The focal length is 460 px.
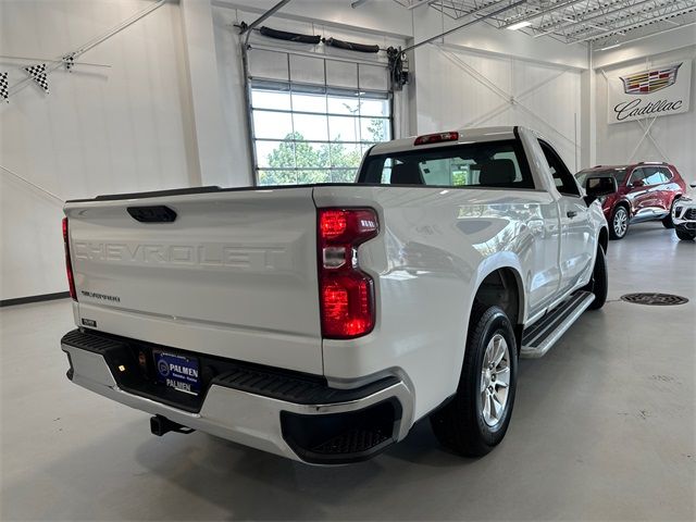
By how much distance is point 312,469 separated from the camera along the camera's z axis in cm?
220

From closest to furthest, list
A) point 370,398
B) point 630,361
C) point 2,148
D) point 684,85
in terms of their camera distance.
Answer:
point 370,398
point 630,361
point 2,148
point 684,85

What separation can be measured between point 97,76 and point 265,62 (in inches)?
131

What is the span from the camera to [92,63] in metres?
7.37

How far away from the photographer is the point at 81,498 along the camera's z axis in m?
2.09

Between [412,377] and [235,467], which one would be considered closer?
[412,377]

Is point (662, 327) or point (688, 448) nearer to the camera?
point (688, 448)

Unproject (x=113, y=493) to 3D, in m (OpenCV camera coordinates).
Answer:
(-1.07, 1.06, 2.11)

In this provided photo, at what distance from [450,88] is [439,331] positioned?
12314 mm

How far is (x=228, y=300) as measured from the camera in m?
1.61

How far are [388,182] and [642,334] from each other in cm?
253

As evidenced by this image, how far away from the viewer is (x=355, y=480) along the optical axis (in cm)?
209

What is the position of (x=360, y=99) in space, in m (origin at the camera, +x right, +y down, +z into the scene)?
(0.30, -3.90, 11.16)

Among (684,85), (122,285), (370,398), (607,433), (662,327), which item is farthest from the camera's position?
(684,85)

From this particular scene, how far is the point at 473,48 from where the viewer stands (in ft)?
42.8

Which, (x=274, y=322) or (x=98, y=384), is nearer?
(x=274, y=322)

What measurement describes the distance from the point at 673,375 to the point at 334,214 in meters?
2.89

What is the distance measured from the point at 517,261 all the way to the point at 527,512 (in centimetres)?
116

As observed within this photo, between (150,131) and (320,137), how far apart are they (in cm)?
388

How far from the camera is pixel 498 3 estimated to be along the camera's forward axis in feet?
39.8

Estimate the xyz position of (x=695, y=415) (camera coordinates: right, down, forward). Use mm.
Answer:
(1886, 841, 2508)

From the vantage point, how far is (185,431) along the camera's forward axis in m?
2.01

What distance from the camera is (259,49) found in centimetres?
938
